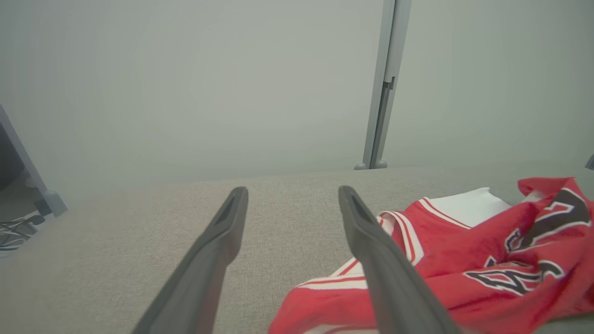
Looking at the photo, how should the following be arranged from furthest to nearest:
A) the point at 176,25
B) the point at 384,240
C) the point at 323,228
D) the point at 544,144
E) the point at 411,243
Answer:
the point at 544,144
the point at 176,25
the point at 323,228
the point at 411,243
the point at 384,240

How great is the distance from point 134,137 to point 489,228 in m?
0.761

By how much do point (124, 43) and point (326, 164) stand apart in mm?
610

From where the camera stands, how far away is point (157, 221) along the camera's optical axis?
311 mm

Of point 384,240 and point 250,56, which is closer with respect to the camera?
point 384,240

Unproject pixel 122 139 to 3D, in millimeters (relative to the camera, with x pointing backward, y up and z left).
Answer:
(-613, 102, 476)

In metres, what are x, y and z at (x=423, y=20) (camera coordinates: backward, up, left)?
(-0.579, 0.411, -0.332)

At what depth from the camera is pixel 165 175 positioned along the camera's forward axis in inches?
26.73

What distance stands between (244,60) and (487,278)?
24.08 inches

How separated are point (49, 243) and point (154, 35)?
0.475 m

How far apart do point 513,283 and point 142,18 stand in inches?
29.25

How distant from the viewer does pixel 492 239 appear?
7.79 inches

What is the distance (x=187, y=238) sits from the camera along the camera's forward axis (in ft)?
0.907

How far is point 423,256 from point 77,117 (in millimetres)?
806

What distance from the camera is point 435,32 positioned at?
596 mm

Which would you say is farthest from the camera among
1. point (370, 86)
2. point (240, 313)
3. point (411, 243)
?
point (370, 86)

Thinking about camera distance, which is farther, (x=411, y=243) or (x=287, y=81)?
(x=287, y=81)

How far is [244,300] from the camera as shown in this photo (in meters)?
0.204

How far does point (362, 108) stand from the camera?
2.196 ft

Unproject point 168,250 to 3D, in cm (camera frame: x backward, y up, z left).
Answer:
(-26.0, -8.5, 14.8)

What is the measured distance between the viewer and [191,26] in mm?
518

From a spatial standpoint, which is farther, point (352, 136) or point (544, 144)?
point (544, 144)

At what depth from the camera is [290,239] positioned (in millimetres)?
268
